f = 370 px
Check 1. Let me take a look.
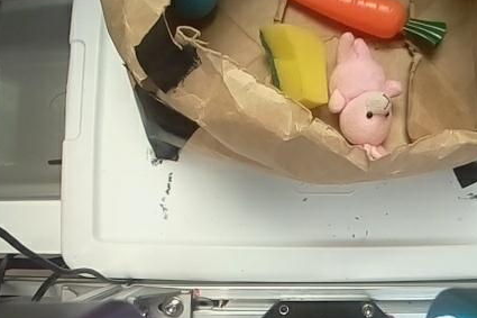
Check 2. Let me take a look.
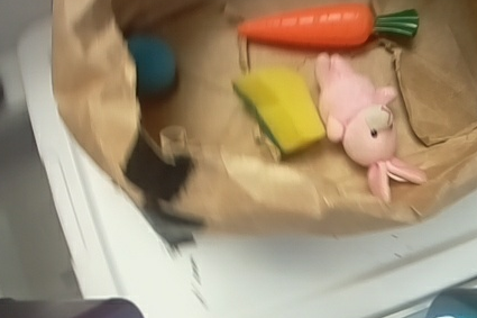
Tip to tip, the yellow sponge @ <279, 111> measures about 5.8 cm.
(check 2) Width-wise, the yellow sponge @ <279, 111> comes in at 4.0 cm.
